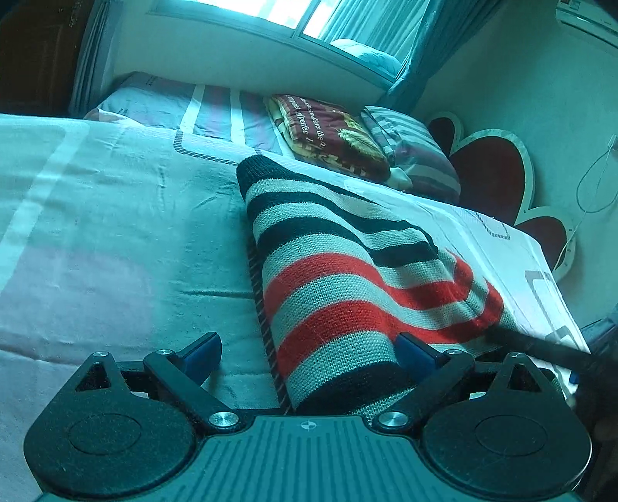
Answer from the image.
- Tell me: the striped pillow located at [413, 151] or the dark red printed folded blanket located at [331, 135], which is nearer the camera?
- Closer: the dark red printed folded blanket
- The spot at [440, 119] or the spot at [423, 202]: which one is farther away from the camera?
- The spot at [440, 119] is more distant.
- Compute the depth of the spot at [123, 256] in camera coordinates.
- Depth: 15.3 cm.
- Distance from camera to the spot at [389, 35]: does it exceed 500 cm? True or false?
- false
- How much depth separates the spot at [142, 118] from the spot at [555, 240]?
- Close to 26.9 cm.
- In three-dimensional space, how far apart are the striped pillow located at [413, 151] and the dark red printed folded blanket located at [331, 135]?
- 46.3 cm
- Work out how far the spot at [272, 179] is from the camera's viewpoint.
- 19.7 cm.
